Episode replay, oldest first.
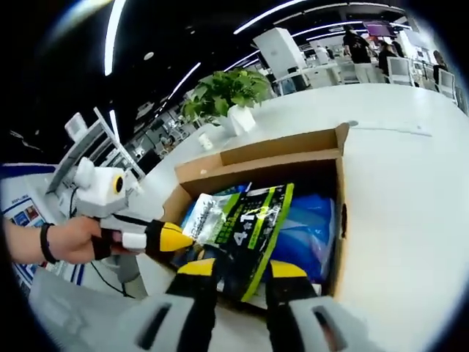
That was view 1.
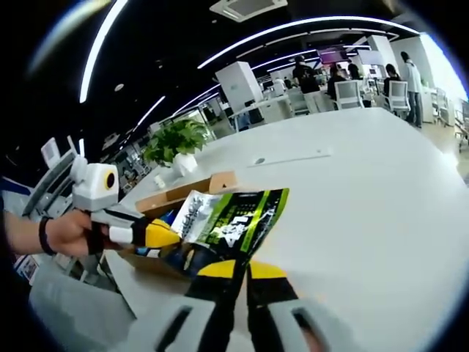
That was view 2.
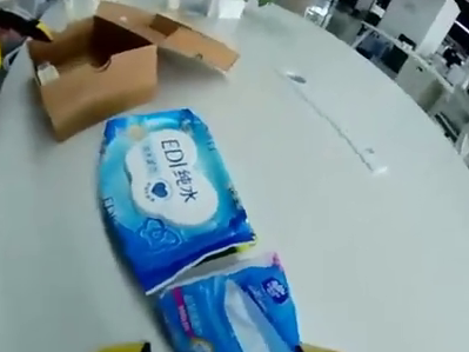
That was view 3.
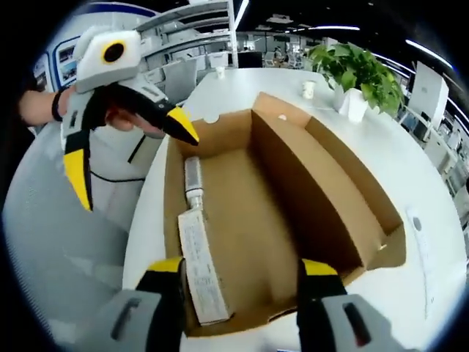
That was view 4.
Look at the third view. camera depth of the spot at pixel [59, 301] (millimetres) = 156
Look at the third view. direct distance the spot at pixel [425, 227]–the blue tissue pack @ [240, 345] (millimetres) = 373
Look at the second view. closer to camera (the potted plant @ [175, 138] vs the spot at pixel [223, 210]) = spot at pixel [223, 210]
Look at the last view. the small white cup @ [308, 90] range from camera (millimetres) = 511
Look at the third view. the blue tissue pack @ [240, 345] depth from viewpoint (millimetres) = 119
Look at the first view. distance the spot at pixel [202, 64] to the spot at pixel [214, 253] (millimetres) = 5933
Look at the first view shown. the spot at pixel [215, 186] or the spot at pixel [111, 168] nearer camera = spot at pixel [111, 168]
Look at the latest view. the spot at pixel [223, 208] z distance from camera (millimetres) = 232
